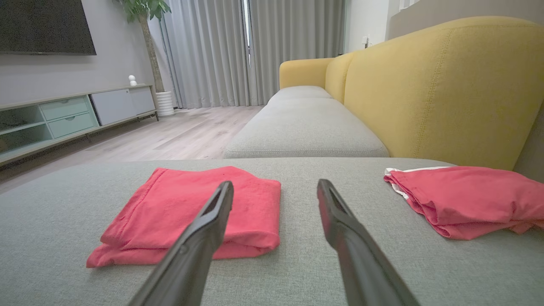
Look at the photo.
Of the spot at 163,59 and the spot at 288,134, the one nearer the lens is the spot at 288,134.
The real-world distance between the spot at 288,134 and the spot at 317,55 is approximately 3.07 m.
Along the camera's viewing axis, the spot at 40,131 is 1.57 m out.
